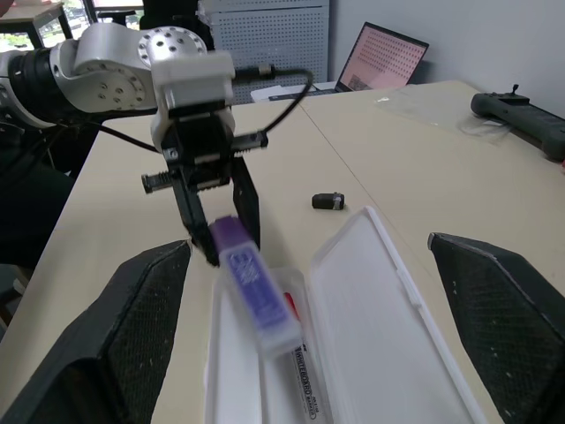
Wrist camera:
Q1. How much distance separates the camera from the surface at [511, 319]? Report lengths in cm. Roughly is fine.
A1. about 7 cm

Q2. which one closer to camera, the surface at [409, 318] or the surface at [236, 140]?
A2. the surface at [409, 318]

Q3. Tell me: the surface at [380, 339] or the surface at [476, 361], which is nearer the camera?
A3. the surface at [476, 361]

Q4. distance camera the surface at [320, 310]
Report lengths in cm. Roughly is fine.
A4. about 30 cm

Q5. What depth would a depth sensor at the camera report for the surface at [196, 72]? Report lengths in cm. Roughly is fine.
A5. about 22 cm

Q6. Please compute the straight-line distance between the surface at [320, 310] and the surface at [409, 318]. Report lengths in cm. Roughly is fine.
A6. about 10 cm

